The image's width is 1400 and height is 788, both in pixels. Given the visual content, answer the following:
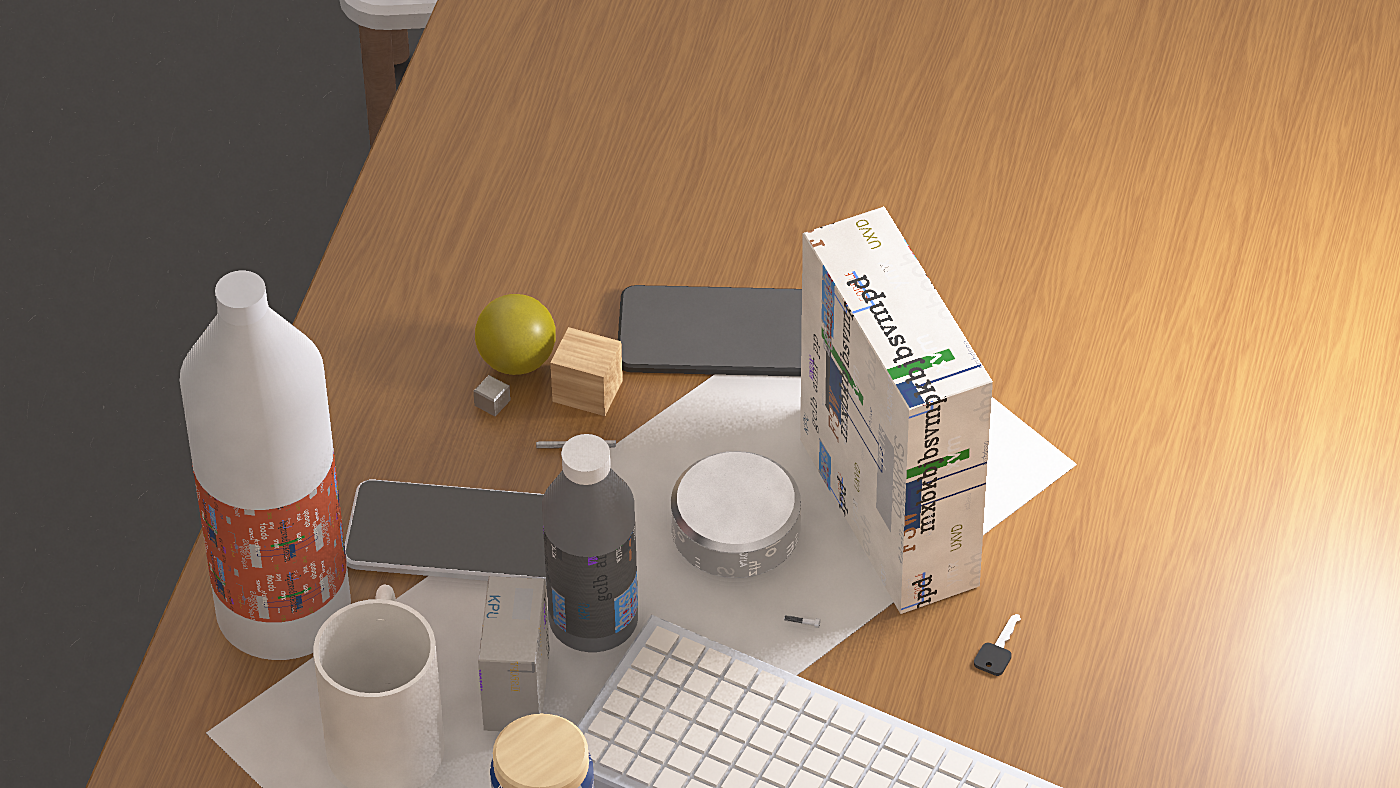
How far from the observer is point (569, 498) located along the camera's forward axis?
2.729m

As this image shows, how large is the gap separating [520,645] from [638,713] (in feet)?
0.307

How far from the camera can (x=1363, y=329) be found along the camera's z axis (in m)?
2.998

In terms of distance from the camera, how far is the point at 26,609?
13.080ft

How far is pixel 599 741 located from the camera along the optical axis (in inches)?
108.70

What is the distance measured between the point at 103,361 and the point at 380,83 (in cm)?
46.3

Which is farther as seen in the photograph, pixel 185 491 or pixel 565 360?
pixel 185 491

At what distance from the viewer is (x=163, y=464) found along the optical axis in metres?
4.095

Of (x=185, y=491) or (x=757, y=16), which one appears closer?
(x=757, y=16)

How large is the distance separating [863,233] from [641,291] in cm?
27.8

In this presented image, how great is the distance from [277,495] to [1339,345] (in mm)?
759

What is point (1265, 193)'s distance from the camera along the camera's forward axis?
3080 mm

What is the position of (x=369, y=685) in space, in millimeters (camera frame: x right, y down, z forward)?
(-210, 185, 2784)

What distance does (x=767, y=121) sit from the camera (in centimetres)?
313.0

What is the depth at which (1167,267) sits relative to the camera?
3037 mm

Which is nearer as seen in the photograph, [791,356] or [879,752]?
[879,752]

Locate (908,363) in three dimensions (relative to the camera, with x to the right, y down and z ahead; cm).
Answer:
(12.9, -1.9, 270.9)

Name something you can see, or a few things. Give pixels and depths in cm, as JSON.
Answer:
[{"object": "phone", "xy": [445, 531], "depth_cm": 288.2}, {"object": "box", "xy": [513, 650], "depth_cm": 273.5}]
